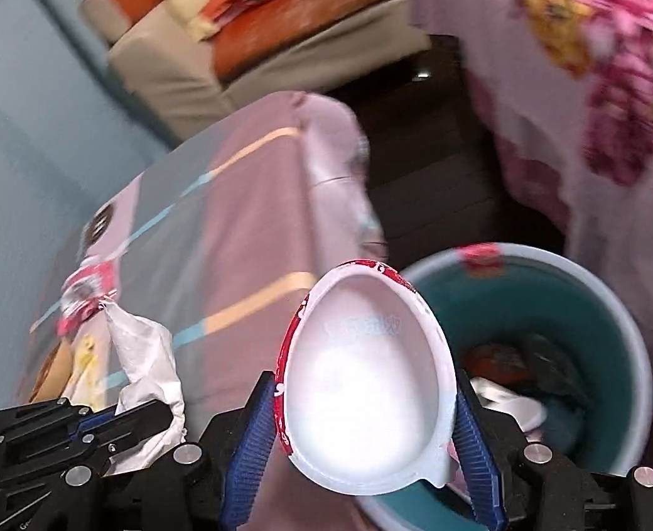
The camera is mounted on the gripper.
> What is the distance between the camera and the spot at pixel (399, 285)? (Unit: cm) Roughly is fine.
12 cm
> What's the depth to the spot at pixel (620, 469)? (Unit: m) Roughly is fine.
0.16 m
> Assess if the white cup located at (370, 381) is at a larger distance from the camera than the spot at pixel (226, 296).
No
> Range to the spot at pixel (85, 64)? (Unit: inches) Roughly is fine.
36 in
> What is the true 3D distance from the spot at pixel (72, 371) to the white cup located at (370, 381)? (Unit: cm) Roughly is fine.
44 cm
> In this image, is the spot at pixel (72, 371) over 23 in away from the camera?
No
